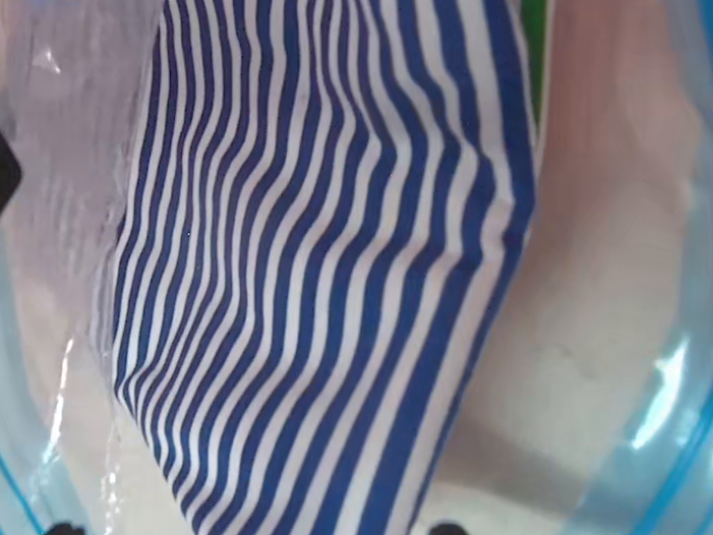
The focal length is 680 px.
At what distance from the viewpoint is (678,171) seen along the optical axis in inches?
6.00

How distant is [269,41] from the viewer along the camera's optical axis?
20.8cm

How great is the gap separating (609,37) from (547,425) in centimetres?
8.3

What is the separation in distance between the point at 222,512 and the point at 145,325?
0.249 ft

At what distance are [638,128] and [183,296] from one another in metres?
0.156

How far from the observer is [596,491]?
0.538 feet

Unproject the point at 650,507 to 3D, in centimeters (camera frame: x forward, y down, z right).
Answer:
(15.7, 4.4, 5.8)

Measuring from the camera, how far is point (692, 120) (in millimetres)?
151

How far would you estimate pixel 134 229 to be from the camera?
0.273m

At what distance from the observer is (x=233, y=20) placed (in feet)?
0.724

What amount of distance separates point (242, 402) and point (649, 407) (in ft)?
0.372

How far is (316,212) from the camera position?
19.7 centimetres

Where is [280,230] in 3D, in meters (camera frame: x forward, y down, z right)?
(0.207, -0.011, -0.025)

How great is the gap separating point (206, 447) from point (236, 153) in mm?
89

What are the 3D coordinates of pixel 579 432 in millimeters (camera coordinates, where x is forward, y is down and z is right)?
(166, 33, 47)

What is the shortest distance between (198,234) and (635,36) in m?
0.148

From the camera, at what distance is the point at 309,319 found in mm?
200

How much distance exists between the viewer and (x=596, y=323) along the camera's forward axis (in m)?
0.164
